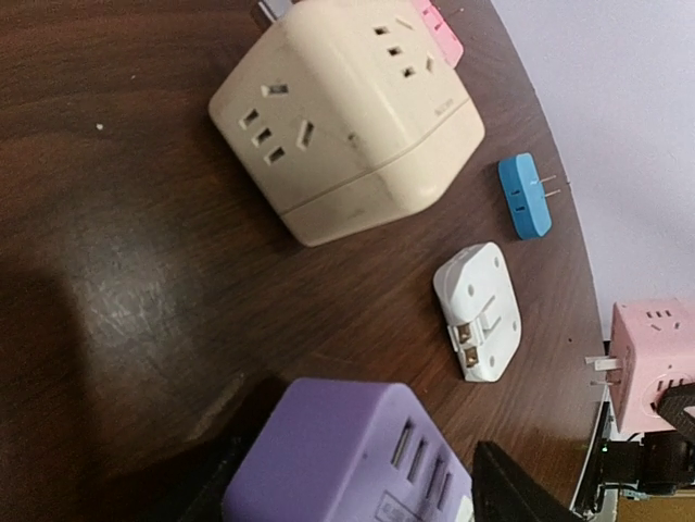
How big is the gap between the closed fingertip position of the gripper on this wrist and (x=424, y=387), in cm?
7.0

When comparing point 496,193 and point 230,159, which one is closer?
point 230,159

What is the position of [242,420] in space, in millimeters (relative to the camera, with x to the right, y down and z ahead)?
(-34, 44, 98)

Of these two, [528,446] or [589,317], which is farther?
[589,317]

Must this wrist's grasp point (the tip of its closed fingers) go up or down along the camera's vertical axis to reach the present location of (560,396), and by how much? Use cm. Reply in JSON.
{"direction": "down", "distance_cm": 6.5}

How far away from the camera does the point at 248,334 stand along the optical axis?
0.105 m

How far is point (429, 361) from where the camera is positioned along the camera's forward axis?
162 millimetres

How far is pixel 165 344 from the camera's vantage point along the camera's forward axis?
8.7cm

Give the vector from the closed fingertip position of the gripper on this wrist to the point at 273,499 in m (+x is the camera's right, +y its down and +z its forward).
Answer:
(-0.019, -0.006, -0.028)

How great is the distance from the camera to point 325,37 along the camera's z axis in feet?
0.222

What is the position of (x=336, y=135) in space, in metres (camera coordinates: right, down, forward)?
(-0.005, -0.031, 0.080)

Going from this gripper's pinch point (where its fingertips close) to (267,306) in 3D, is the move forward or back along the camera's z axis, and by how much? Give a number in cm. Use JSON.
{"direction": "forward", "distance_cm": 1.8}

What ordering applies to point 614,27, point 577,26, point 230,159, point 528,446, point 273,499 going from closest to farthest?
point 273,499 < point 230,159 < point 528,446 < point 614,27 < point 577,26

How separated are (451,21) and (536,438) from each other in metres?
0.354

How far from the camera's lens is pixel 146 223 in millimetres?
88

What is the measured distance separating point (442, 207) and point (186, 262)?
135 mm

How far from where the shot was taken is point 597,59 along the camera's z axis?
1.229 feet

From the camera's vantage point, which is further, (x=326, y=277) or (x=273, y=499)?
(x=326, y=277)

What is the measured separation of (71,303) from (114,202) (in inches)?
1.14

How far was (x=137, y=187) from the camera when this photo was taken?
87mm

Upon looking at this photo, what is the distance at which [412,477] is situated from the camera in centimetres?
8.1

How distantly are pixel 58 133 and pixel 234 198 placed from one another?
2.28 inches

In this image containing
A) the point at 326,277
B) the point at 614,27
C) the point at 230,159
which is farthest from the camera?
the point at 614,27

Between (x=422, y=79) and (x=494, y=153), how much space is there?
0.640ft

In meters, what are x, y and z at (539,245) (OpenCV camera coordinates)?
(0.159, -0.023, 0.292)

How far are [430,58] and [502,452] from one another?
0.360 feet

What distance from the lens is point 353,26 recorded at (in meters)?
0.070
